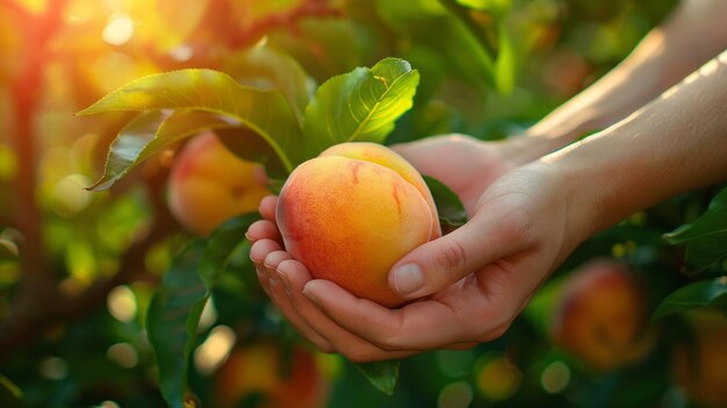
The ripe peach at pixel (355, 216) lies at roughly 567 mm from the camera.
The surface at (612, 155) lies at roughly 621 mm from the camera.
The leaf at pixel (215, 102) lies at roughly 609 mm from the camera.
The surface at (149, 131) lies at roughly 611 mm from the camera.
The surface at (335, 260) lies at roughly 570 mm from the camera.
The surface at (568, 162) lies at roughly 619 mm from the camera.
